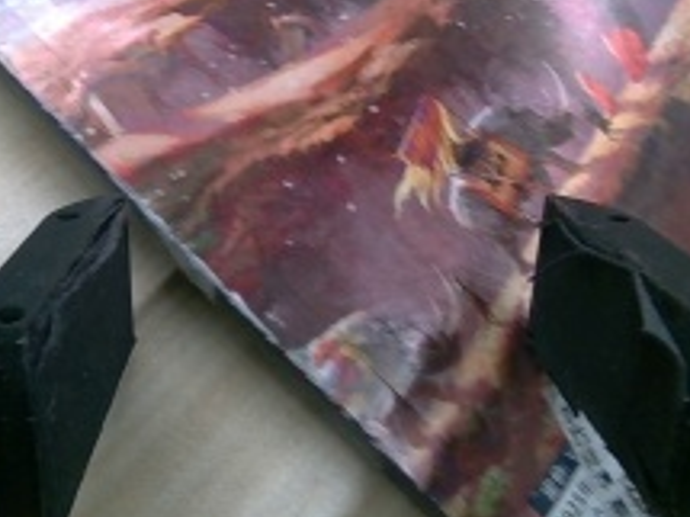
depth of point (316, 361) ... 8.7 cm
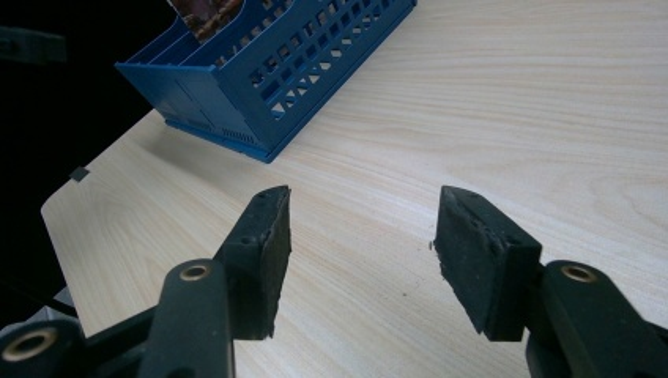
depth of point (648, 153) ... 17.6 cm
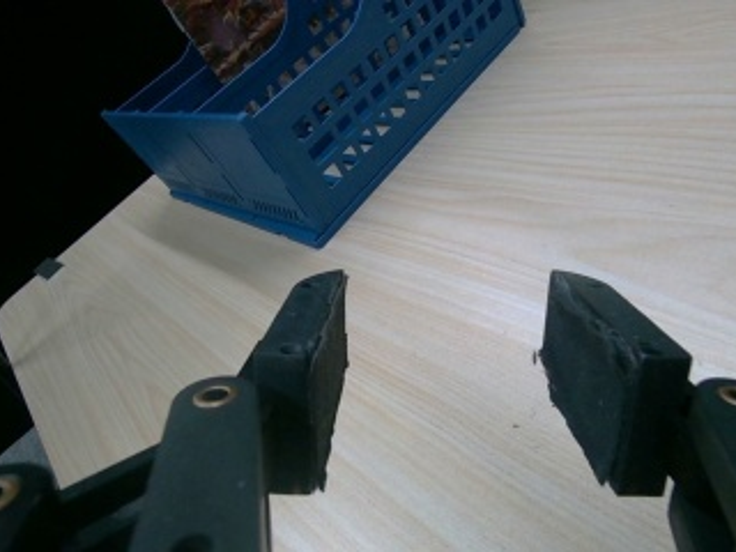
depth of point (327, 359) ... 8.3 cm
